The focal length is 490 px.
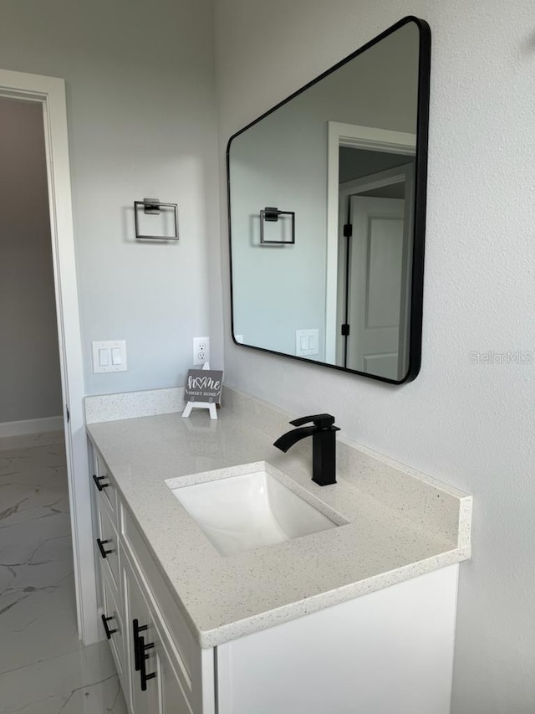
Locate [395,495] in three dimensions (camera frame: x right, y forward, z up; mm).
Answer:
(291, 1120, -315)

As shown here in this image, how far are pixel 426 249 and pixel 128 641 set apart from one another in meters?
1.39

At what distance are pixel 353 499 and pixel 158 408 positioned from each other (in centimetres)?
105

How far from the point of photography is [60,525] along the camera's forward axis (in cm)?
302

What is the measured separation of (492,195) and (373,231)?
1.14 feet

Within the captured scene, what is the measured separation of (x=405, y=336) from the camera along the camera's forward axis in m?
1.08

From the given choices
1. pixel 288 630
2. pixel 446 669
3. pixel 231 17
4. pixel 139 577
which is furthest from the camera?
pixel 231 17

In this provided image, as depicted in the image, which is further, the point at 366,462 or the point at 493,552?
the point at 366,462

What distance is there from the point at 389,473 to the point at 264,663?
49cm

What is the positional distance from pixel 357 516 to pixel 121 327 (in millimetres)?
1222

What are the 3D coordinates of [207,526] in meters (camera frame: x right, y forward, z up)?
(-0.16, 1.33, -0.45)

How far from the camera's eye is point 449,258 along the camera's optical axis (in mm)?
975

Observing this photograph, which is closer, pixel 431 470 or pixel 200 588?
pixel 200 588

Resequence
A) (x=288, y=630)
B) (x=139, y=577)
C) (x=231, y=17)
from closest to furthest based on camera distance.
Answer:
(x=288, y=630) < (x=139, y=577) < (x=231, y=17)

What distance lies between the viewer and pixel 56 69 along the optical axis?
5.68ft

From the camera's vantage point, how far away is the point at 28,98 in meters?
1.72

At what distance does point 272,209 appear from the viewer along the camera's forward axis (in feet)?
5.49

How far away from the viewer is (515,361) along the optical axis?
854 mm

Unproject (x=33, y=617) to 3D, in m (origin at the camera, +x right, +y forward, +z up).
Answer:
(-1.02, 2.16, -1.14)

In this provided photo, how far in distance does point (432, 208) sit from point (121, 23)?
1508 millimetres

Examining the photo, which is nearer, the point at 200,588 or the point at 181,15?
the point at 200,588

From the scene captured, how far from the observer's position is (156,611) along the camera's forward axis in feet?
3.54

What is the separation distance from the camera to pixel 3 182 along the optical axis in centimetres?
404
